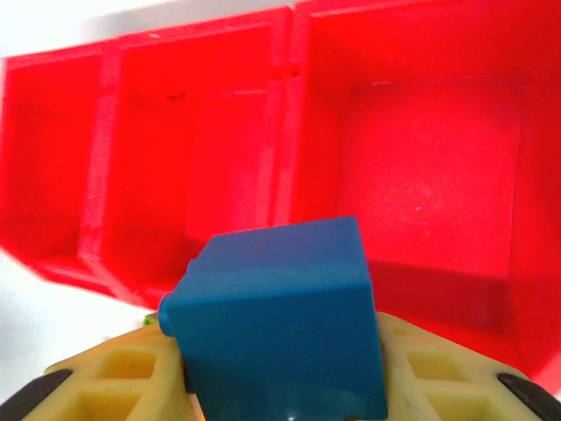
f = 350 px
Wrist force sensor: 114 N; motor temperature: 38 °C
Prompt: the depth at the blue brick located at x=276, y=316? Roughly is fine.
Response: 63 mm

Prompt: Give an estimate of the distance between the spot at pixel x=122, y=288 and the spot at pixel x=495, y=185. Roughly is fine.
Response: 235 mm

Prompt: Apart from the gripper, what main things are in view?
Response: Red bins, a blue block, a white surface

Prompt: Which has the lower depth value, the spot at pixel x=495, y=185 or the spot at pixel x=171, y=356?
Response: The spot at pixel x=171, y=356

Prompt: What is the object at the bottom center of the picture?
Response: It is a blue block held between the gripper's fingers.

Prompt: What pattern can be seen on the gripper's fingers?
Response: Hollows separated by ribs

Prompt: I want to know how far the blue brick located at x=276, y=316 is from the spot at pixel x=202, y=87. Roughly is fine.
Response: 228 mm

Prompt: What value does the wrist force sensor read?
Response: 114 N

